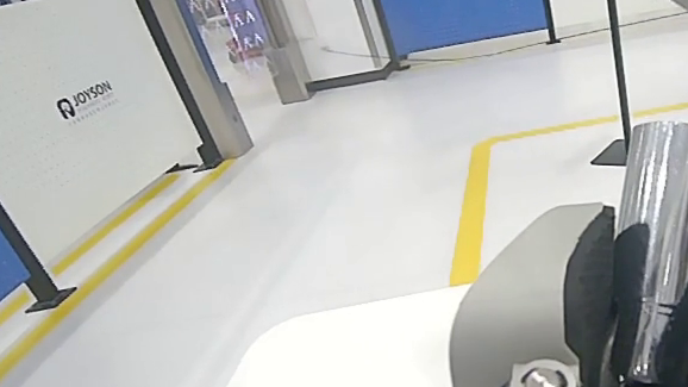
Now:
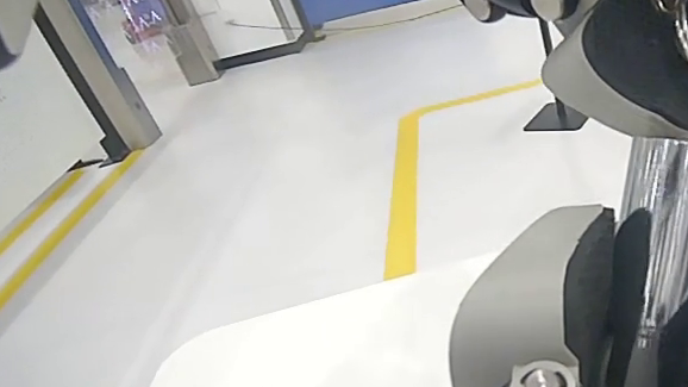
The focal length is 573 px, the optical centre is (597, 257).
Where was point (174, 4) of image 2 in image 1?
[276, 28]
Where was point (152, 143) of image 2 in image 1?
[244, 153]
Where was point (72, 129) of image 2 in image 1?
[173, 134]
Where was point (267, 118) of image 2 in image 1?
[349, 138]
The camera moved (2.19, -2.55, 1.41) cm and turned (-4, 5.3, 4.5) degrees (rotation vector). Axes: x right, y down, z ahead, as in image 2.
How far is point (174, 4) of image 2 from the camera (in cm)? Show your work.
Match in image 1: (276, 28)
Lens distortion: too large to triangulate
Estimated depth ≈ 394.3 cm
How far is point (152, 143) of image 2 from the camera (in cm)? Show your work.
Match in image 1: (244, 153)
Lens distortion: too large to triangulate
Estimated depth ≈ 332.6 cm
